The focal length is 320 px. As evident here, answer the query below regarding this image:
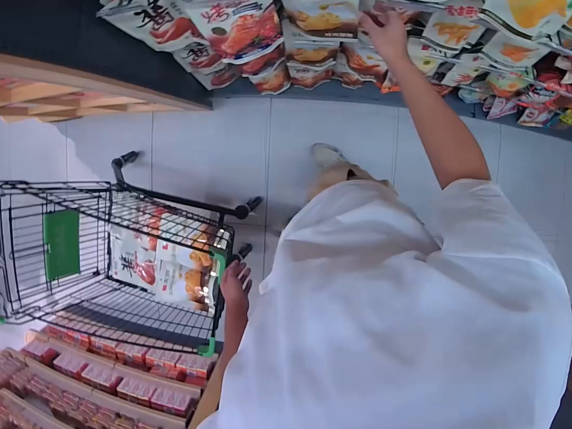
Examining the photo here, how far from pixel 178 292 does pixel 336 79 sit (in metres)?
1.03

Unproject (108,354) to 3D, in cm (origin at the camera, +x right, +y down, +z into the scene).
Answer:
(-93.4, 77.1, 143.3)

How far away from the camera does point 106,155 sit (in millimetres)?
1498

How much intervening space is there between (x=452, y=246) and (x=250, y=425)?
0.23 meters

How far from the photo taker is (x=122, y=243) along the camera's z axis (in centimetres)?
114.2

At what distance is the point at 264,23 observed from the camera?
0.60 meters

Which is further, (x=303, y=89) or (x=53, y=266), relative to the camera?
(x=303, y=89)

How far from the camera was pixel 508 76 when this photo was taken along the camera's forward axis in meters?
0.81

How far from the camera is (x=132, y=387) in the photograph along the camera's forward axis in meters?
1.21

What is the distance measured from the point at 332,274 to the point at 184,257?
0.82 m

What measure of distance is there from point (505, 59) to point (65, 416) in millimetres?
1952

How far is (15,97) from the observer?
66.5 centimetres

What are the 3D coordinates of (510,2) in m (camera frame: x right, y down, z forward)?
(0.354, -0.314, 0.321)

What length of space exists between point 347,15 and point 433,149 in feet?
1.11

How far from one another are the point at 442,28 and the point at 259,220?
114.3cm

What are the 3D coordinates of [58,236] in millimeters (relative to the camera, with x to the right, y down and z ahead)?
(-773, 83, 907)

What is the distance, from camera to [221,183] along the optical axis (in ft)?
4.92

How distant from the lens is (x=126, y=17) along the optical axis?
21.08 inches

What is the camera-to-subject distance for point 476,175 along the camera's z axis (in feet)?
1.31
